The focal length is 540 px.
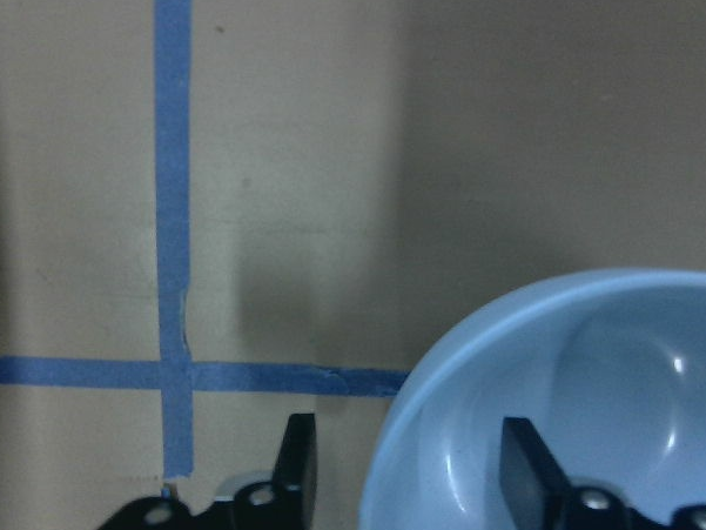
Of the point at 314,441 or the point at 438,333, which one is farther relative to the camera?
the point at 438,333

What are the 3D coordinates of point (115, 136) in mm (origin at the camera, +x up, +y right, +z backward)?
(38, -71, -162)

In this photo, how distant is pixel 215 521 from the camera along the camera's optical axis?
103mm

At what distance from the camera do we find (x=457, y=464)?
7.03 inches

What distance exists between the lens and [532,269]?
0.174m

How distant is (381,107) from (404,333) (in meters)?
0.071

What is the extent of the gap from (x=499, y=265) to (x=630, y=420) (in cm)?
6.6

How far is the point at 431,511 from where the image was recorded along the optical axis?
0.170 meters

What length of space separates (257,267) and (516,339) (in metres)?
0.084

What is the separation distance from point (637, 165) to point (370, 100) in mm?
84

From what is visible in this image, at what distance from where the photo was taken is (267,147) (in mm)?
164

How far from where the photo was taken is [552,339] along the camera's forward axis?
17.0cm

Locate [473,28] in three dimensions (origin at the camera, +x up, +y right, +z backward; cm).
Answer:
(6.8, 3.5, -15.7)

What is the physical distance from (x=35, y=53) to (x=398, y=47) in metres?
0.104

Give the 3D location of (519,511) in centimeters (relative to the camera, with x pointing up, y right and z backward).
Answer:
(-5.5, 3.7, -12.1)

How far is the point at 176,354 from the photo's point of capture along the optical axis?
17.8 centimetres

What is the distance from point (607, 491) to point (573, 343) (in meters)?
0.069

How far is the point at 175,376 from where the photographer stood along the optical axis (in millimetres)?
180

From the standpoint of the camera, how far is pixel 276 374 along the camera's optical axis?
0.181m

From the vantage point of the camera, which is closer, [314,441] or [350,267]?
[314,441]
